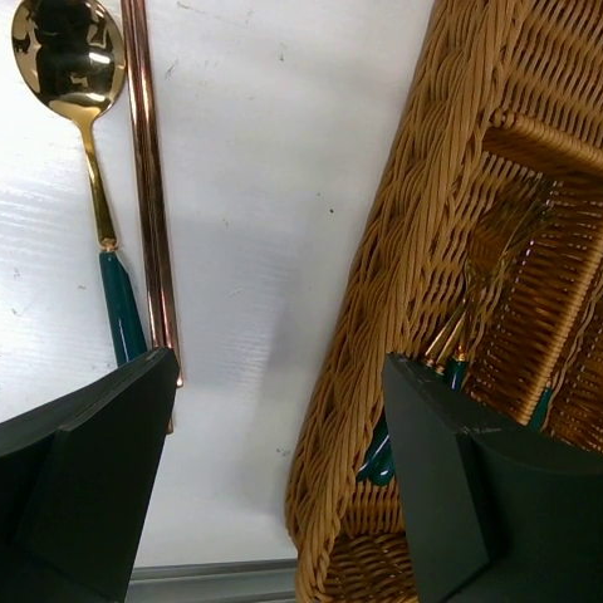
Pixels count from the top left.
Does the TCP fall short of the spoon near 69,63 after 23 cm along its heading?
no
Does the spoon near 69,63 lie left or right of the jaws?
left
